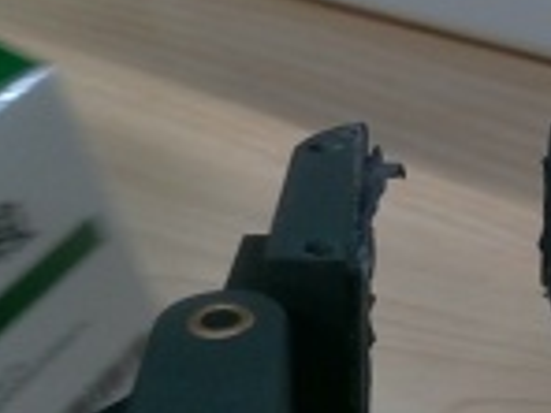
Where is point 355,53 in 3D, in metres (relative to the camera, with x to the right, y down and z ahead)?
(0.024, -0.045, 0.236)

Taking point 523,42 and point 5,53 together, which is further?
point 523,42

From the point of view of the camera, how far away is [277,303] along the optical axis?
7.6cm

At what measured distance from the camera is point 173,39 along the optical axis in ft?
0.840

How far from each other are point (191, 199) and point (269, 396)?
144mm

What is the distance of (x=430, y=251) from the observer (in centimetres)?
18.0

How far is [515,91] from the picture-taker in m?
0.212

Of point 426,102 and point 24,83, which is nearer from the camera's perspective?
point 24,83

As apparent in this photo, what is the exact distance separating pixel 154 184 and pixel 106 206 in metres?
0.089

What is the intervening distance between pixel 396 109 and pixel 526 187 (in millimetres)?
45

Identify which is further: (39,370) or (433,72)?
(433,72)

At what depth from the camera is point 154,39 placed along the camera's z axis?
258 millimetres

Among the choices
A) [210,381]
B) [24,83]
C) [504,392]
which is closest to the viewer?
[210,381]

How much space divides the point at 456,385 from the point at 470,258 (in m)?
0.032

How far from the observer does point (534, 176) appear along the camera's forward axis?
0.189 m

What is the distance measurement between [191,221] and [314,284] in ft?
0.414

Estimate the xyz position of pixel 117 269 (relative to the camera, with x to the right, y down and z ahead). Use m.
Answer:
(-0.023, 0.009, 0.129)

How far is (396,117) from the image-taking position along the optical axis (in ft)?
0.699

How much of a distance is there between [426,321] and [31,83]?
9.5 centimetres

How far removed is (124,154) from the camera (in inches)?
8.68

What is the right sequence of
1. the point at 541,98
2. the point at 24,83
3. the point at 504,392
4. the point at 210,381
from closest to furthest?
the point at 210,381 < the point at 24,83 < the point at 504,392 < the point at 541,98

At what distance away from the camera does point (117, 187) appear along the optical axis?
0.694 feet

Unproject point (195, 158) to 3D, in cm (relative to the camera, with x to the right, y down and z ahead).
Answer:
(-2.0, -1.3, 21.5)
